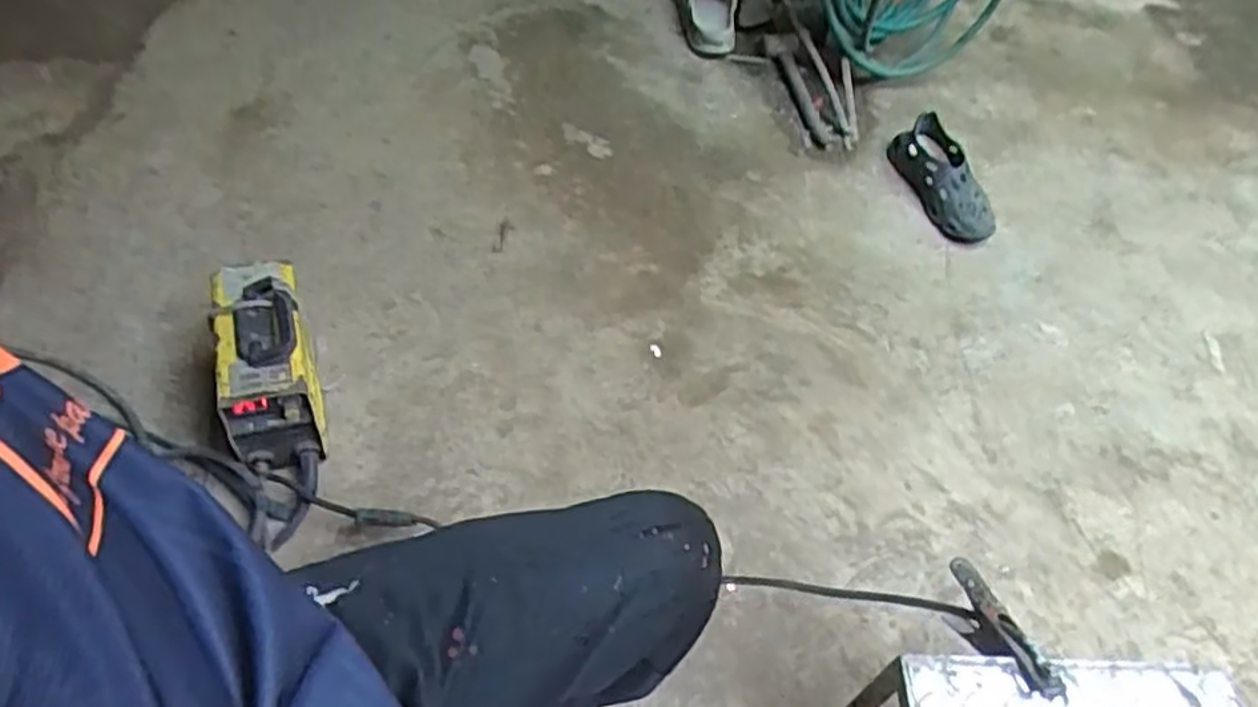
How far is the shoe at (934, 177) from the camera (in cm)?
156.2
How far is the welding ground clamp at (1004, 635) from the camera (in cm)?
78.1
